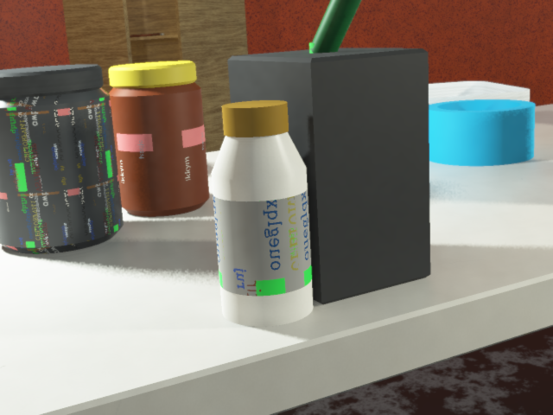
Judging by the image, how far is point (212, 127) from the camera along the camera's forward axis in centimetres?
256.8

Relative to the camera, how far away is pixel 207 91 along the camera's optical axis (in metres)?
2.53

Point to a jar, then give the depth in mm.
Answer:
(159, 137), 552 mm

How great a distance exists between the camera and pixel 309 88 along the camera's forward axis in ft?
1.15

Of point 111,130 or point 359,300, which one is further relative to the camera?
point 111,130

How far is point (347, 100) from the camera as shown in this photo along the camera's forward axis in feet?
1.18

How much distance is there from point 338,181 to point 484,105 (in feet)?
1.43

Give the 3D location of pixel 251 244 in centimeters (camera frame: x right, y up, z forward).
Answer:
(-1.1, -1.6, 34.6)

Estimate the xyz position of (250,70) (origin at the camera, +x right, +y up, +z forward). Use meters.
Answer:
(-0.014, 0.071, 0.400)

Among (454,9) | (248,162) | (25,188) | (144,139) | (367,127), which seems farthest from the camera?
(454,9)

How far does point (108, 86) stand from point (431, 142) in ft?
6.00

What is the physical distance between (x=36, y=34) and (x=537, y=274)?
10.617 feet

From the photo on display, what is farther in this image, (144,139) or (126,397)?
(144,139)

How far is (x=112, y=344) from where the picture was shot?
345mm

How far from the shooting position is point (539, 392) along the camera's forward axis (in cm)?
169.4

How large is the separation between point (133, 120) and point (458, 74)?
11.787 ft

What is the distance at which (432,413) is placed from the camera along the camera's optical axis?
1634 mm

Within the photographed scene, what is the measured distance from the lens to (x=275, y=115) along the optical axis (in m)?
0.34
